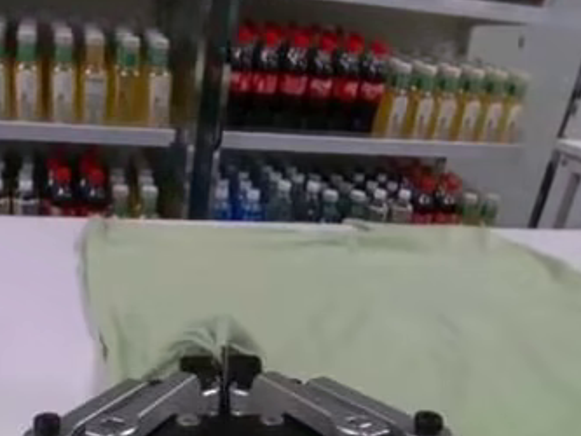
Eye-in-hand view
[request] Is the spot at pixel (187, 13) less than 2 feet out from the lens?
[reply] No.
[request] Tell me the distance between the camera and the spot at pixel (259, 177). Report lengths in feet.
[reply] Approximately 5.2 feet.
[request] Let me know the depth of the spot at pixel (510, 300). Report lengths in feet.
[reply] Approximately 2.0 feet.
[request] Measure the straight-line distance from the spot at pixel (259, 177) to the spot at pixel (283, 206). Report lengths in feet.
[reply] Approximately 0.4 feet.
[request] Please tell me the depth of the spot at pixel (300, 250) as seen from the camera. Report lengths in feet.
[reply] Approximately 2.1 feet.
